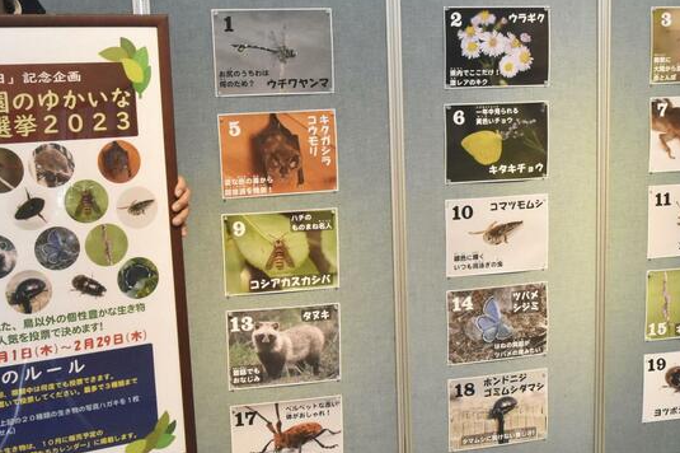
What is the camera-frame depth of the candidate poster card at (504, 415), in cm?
256.8
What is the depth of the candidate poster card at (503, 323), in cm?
253.1
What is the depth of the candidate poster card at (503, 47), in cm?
240.4
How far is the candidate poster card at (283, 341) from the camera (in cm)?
235.9
